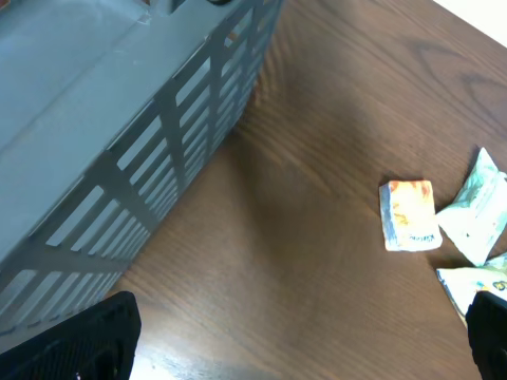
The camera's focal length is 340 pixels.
The forward offset of the pale green pouch near column 474, row 217 from the gripper's fingertips along the tool axis is 9.9 inches.
The pale green pouch near column 474, row 217 lies to the gripper's right.
